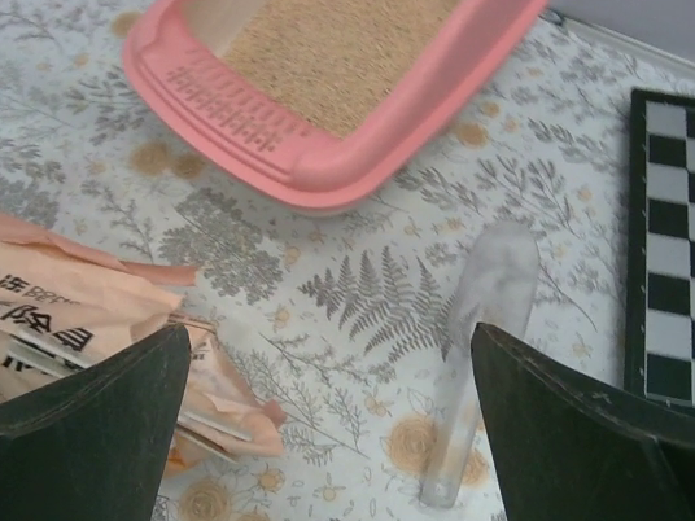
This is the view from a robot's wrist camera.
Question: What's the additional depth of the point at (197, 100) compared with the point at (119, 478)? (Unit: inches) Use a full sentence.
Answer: The point at (197, 100) is more remote from the camera than the point at (119, 478) by 12.5 inches.

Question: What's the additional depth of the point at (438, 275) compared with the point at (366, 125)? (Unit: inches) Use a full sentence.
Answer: The point at (438, 275) is more remote from the camera than the point at (366, 125) by 2.7 inches.

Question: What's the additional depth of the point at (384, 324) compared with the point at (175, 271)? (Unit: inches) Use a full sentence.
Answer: The point at (384, 324) is more remote from the camera than the point at (175, 271) by 2.5 inches.

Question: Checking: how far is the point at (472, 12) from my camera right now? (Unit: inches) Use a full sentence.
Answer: From where the picture was taken, the point at (472, 12) is about 15.1 inches away.

